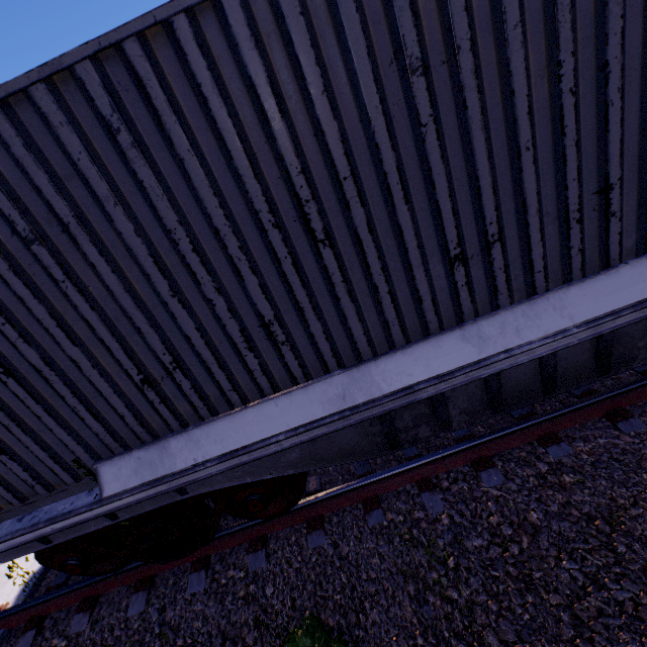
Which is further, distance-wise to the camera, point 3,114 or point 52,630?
point 52,630

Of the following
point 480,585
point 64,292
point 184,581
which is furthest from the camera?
point 184,581

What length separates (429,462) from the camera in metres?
3.35

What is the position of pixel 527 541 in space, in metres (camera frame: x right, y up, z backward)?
(1.67, -1.79, -2.65)

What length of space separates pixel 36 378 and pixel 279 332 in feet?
6.12

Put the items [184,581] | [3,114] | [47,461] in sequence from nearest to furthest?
[3,114] → [47,461] → [184,581]

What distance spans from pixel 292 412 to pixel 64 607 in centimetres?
386

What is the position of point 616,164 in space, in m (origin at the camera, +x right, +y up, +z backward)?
(1.92, 1.05, -2.12)

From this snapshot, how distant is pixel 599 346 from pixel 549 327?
22.7 inches

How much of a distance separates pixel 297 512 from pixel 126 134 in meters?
3.61

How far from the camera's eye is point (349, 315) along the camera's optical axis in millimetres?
2408

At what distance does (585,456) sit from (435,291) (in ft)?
7.27

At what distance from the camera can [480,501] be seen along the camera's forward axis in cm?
300

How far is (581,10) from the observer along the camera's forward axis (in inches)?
71.1

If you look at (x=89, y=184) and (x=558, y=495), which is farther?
(x=558, y=495)

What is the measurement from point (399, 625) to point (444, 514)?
0.93 metres

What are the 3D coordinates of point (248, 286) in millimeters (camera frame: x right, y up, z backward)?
(-525, 257, -2254)

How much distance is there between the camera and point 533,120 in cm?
200

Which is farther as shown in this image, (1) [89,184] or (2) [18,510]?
(2) [18,510]

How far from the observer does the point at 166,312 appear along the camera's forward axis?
231cm

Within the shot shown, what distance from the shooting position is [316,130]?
192 cm

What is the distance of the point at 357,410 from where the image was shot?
2.50 m

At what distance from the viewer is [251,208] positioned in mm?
2062
